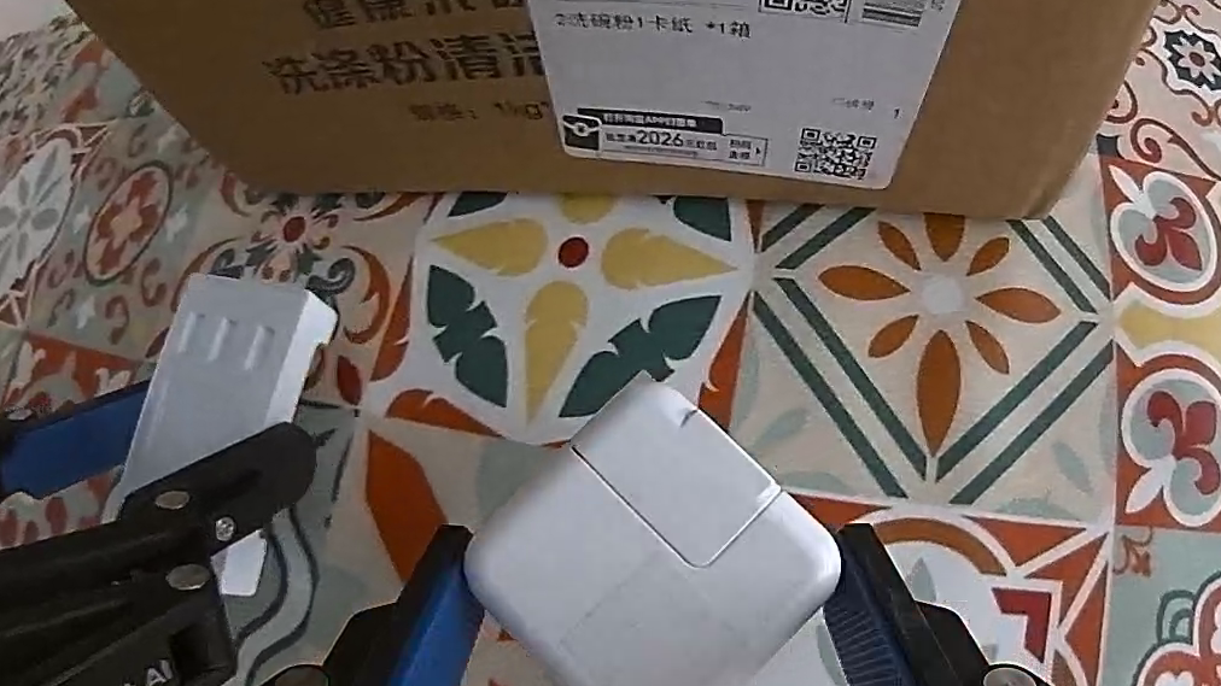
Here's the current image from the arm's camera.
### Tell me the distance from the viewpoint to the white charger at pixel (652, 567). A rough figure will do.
Roughly 10 cm.

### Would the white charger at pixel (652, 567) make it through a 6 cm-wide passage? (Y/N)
Y.

